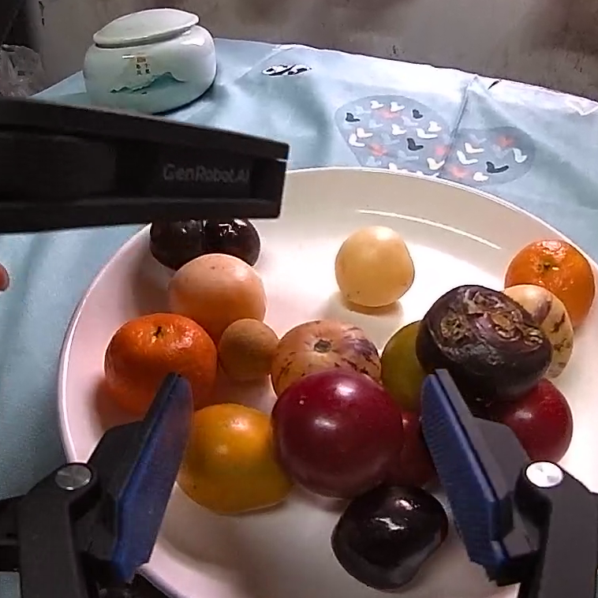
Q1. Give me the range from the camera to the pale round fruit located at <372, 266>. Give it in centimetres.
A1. 22.4 centimetres.

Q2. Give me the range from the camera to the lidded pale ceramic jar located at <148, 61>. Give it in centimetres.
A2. 39.8 centimetres.

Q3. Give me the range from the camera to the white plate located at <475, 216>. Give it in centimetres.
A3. 26.9 centimetres.

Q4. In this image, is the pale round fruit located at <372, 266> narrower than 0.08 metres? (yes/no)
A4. yes

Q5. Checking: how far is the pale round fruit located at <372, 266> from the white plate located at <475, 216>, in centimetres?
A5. The distance is about 8.5 centimetres.

